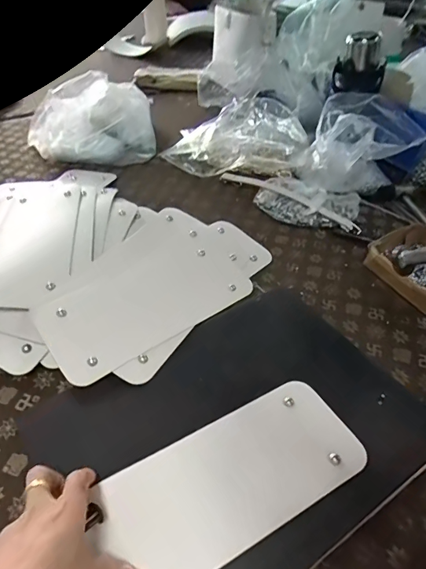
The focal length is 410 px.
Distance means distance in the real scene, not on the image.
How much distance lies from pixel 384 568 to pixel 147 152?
2.746ft

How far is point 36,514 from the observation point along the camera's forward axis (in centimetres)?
32.7

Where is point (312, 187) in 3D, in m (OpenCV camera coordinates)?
(0.184, -0.180, 0.766)

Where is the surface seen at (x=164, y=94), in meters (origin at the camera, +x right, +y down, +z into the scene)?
(-0.133, -0.516, 1.123)

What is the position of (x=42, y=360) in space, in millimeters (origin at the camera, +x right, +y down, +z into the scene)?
(-214, 95, 519)

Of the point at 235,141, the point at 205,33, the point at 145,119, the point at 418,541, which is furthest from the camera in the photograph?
the point at 205,33

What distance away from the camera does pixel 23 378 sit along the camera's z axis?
511mm

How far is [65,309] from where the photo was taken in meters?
0.526

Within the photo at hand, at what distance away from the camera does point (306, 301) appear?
0.610m

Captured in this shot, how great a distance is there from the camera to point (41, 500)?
13.50 inches

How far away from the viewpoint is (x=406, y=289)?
0.595m

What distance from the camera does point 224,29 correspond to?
1.081 meters

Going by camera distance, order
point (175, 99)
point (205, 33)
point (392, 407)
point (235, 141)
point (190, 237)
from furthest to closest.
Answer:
point (205, 33)
point (175, 99)
point (235, 141)
point (190, 237)
point (392, 407)

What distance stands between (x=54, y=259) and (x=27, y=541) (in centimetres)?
36.7

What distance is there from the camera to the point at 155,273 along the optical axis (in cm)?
61.3

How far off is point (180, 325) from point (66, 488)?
254 mm

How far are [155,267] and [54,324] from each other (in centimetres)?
17.3

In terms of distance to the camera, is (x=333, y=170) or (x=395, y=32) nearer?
(x=333, y=170)

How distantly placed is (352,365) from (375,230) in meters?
0.328

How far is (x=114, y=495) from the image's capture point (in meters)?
0.402

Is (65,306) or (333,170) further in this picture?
(333,170)

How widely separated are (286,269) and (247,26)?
0.713 meters

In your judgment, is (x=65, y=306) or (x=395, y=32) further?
(x=395, y=32)
